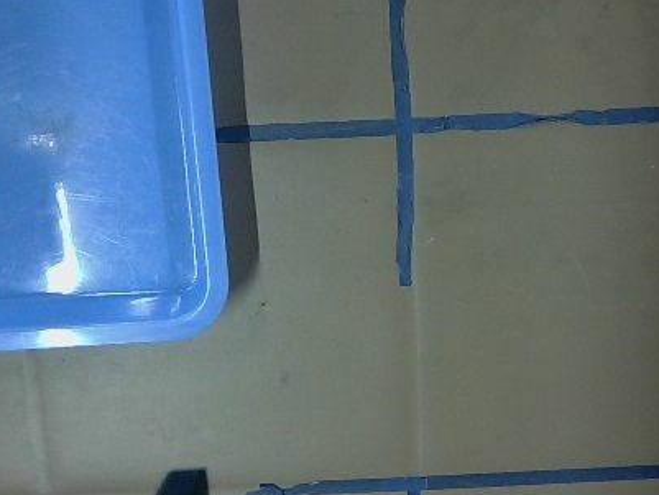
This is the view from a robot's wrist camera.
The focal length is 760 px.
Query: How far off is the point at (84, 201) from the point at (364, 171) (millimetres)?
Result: 175mm
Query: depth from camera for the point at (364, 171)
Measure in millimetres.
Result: 475mm
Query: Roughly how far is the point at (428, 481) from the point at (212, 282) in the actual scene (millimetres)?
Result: 202mm
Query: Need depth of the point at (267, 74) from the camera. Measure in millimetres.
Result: 464mm
